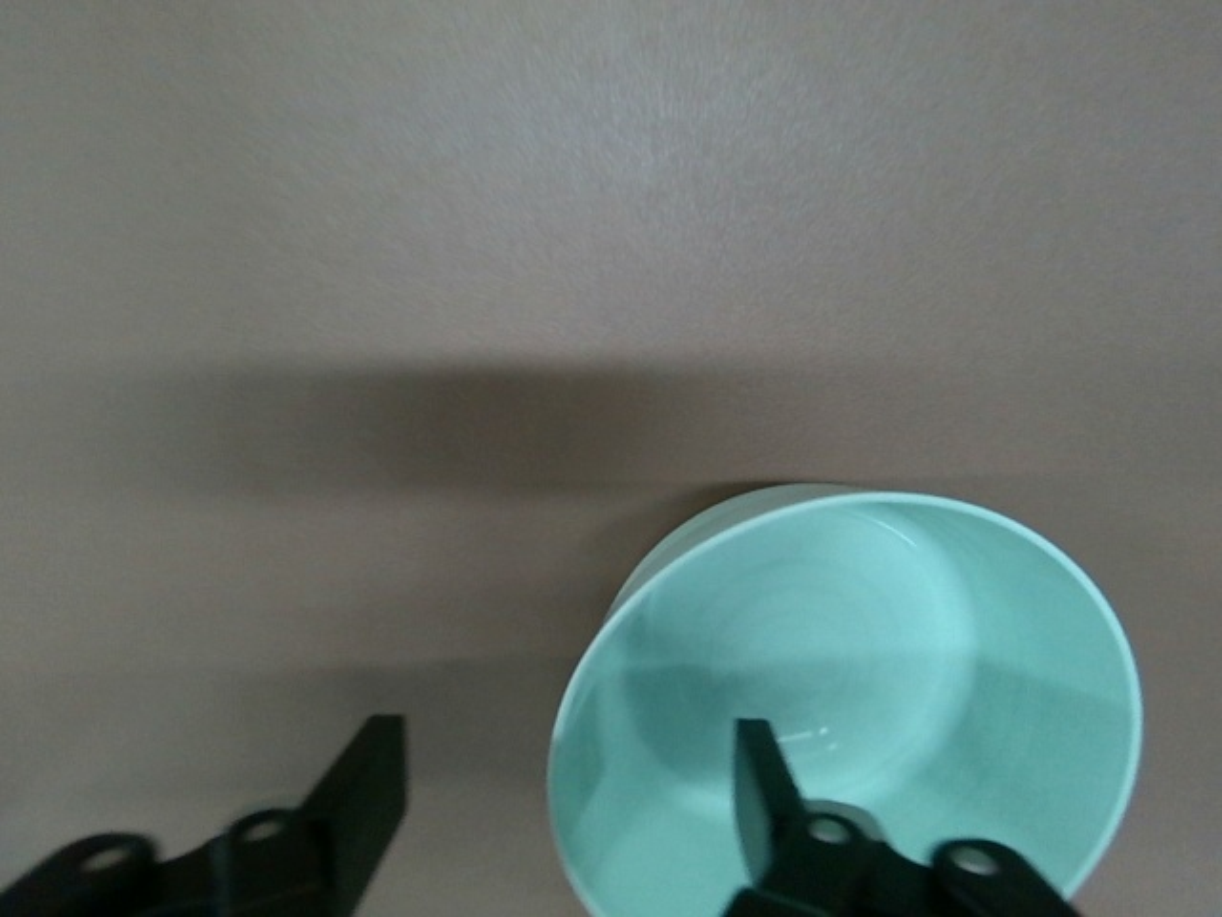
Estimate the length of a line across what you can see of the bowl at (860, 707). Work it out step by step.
Real size: about 12.0 cm
Opposite edges: (558, 713), (1139, 679)
Apparent size = sqrt((1139 - 558)^2 + (713 - 679)^2) = 582 px
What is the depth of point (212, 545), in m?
0.180
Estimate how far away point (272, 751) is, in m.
0.197
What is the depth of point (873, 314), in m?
0.171
